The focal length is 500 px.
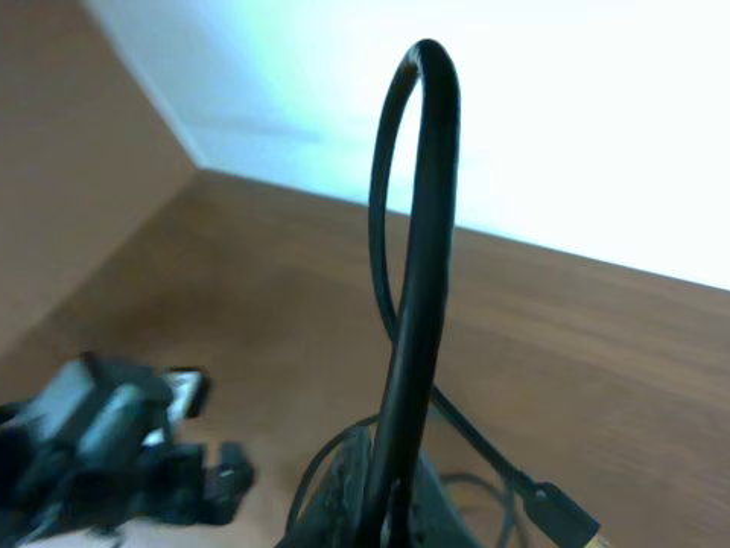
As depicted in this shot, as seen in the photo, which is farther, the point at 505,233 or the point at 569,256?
the point at 505,233

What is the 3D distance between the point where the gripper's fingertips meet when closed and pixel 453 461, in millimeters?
463

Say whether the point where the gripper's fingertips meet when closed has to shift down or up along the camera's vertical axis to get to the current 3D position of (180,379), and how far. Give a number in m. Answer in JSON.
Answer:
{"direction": "down", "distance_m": 0.058}

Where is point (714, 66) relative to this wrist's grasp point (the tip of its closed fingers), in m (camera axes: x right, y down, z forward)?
(0.281, -0.205, 0.292)

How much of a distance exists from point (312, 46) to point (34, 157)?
0.513 metres

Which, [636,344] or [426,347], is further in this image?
[636,344]

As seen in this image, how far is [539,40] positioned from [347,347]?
0.421 meters

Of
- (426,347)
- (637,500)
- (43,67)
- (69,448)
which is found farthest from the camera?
(43,67)

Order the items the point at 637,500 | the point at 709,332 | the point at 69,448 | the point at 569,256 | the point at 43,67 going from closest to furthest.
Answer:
the point at 69,448, the point at 637,500, the point at 709,332, the point at 569,256, the point at 43,67

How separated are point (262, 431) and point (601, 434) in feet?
1.279

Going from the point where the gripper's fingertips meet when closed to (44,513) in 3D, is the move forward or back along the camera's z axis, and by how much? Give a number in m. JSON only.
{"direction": "forward", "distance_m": 0.208}

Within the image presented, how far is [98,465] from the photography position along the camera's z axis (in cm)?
32.3

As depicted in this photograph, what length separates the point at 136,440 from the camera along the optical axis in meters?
0.334

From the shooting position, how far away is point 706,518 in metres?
0.417

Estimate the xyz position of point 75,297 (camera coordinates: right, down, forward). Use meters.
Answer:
(-0.524, 0.043, 0.916)

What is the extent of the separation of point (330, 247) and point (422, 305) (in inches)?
28.80

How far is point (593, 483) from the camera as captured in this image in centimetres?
46.3

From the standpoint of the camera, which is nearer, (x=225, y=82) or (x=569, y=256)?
(x=569, y=256)

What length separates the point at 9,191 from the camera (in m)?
0.807

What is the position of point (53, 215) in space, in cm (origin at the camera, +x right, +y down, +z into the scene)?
(-53.2, -10.0, 86.7)

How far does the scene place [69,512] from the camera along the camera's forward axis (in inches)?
12.40

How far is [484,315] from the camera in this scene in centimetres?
62.3

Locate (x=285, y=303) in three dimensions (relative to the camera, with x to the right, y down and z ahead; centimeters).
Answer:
(-11.8, 4.4, 74.6)

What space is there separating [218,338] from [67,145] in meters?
0.440

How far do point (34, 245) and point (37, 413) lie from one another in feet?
2.115

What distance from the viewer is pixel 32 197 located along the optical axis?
0.833 m

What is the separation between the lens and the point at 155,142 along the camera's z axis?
973mm
